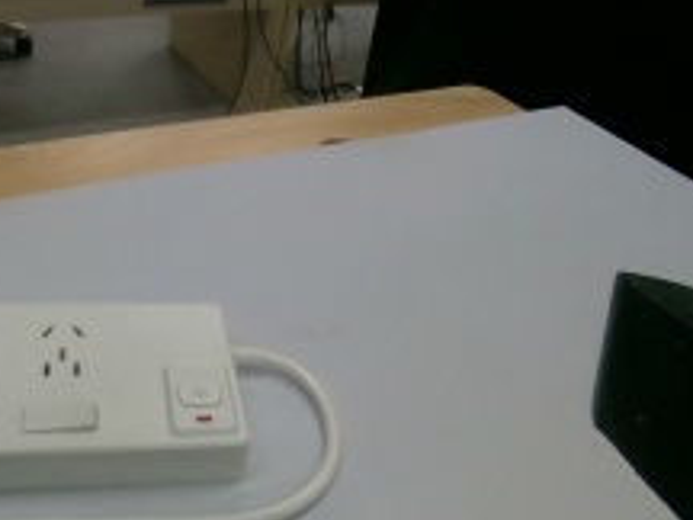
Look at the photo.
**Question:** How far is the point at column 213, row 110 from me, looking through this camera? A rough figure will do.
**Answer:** 6ft

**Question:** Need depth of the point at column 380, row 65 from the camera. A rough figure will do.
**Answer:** 5ft

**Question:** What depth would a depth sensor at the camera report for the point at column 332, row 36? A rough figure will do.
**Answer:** 6ft

